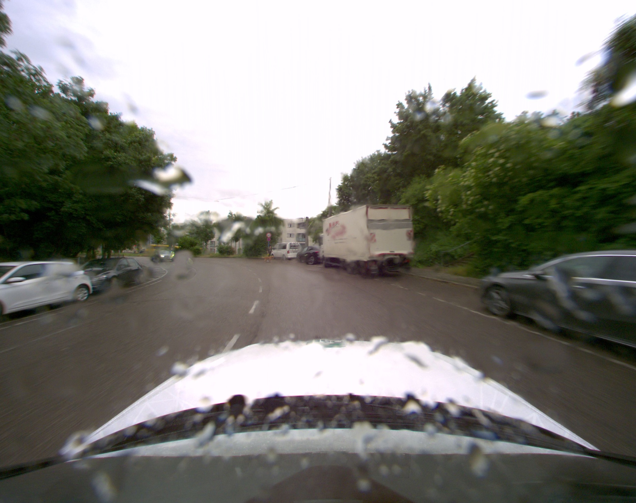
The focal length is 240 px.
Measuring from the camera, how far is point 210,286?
1073cm

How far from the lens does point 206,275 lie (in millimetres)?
15638

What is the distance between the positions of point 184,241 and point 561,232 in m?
50.7

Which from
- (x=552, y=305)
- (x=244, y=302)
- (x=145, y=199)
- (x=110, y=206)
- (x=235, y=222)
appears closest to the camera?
(x=552, y=305)

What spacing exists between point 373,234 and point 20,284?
1142 cm

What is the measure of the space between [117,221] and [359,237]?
1755 cm

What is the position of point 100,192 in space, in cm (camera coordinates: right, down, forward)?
(-1313, -337, 1407)

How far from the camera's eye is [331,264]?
16.9m

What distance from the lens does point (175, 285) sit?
11678 millimetres

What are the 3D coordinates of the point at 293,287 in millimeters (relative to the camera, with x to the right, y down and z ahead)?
(-1168, 1482, 9574)

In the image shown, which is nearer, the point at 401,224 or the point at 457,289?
the point at 457,289

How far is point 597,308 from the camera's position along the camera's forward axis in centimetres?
336

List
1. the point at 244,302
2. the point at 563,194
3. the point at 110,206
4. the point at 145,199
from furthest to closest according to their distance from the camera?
1. the point at 145,199
2. the point at 110,206
3. the point at 563,194
4. the point at 244,302

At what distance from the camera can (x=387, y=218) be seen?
442 inches

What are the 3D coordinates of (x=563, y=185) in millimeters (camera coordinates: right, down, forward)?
(8242, -2184, 8124)

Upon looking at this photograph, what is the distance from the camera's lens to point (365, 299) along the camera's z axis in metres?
6.91

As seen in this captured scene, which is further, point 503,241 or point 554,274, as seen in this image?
point 503,241

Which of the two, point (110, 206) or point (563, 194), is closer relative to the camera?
point (563, 194)

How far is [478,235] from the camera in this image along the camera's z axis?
9.80m

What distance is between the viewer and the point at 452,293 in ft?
23.9

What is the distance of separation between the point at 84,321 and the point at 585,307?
32.4ft

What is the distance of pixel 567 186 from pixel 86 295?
1683 centimetres

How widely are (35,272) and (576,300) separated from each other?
12.5 metres
